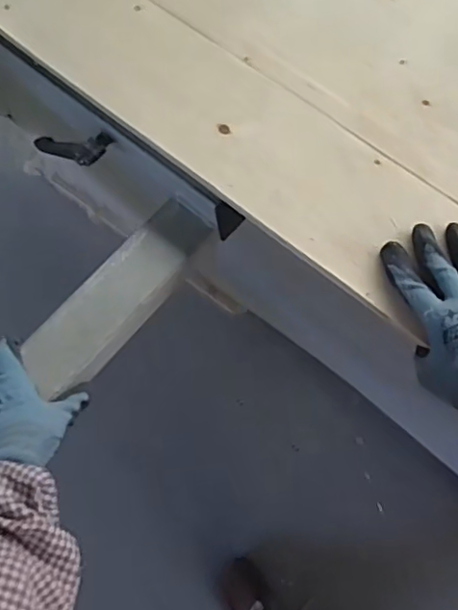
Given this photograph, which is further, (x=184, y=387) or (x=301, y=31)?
(x=184, y=387)

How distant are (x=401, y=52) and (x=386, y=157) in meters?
0.123

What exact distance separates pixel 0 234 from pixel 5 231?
0.048 feet

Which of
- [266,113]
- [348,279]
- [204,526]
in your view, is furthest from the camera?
[204,526]

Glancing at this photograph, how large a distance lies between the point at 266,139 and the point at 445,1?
25.2 cm

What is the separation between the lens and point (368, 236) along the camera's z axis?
49.7 cm

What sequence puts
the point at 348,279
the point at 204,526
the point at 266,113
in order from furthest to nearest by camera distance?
the point at 204,526 > the point at 266,113 > the point at 348,279

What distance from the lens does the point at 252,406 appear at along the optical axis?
4.106ft

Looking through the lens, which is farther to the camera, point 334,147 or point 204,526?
point 204,526

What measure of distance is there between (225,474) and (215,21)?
90.1cm

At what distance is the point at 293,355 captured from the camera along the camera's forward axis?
1267 millimetres

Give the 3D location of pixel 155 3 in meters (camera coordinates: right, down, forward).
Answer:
(-0.079, -0.326, 0.587)

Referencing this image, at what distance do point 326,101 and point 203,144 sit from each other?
0.424 ft

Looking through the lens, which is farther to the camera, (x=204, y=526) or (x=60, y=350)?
(x=204, y=526)

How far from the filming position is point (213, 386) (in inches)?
49.13

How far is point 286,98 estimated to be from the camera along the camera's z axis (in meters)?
0.539

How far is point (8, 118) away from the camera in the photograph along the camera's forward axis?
1329 millimetres

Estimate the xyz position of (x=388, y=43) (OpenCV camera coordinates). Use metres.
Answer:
(0.164, -0.269, 0.546)

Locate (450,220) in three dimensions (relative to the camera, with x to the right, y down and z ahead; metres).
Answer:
(0.200, -0.076, 0.491)

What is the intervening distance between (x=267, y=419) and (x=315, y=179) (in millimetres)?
814

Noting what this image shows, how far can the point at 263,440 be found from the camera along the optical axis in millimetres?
1235

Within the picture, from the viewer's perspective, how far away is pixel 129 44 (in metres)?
0.576

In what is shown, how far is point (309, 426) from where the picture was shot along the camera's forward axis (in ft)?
4.056
